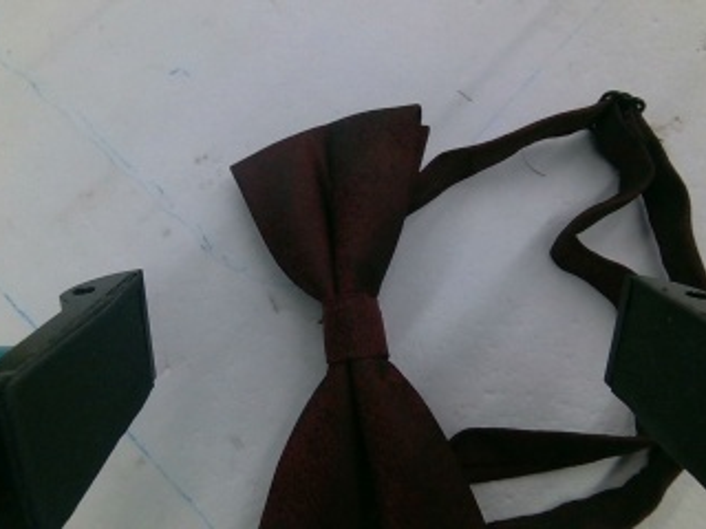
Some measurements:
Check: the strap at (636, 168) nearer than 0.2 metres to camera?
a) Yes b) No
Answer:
a
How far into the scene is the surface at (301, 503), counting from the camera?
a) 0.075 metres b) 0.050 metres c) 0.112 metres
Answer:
c
